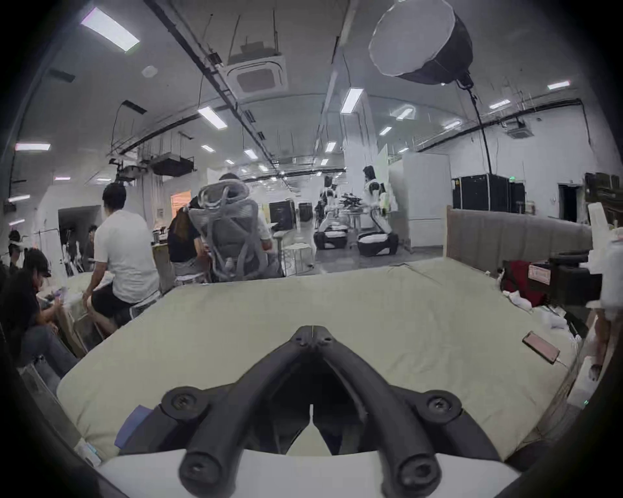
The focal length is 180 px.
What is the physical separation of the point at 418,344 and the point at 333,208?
11.265 ft

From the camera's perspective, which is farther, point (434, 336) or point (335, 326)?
point (335, 326)

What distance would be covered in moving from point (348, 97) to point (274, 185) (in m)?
4.959

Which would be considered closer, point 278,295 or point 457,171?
point 278,295

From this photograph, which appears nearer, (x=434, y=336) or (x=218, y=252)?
(x=434, y=336)

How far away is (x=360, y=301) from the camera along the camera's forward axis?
2.480ft

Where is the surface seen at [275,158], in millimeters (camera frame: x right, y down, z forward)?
(-1590, -4016, 7364)

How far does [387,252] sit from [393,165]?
1.780 meters

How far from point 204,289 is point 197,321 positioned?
0.406 meters

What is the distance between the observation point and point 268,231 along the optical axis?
129.3 centimetres

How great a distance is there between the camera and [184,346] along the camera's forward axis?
1.628 ft

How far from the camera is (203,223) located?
1093 millimetres

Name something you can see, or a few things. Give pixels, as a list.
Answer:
- phone (541,347)

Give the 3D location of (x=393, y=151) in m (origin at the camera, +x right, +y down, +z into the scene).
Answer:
(3.185, -3.819, 6.117)

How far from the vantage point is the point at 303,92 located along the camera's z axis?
4.621 metres

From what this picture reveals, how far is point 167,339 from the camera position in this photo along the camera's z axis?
0.519 meters

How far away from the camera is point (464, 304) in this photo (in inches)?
21.91

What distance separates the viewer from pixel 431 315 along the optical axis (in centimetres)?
55.4
